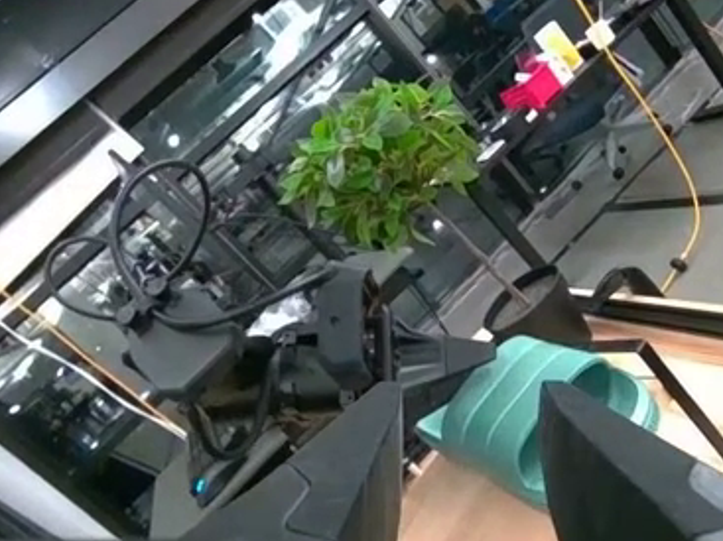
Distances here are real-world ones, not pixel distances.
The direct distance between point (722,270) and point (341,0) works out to 107.9 in.
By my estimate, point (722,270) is 92.8 in from the camera.
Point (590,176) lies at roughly 166.6 in from the camera.
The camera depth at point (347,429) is 3.3 in.
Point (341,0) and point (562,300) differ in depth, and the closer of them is point (562,300).
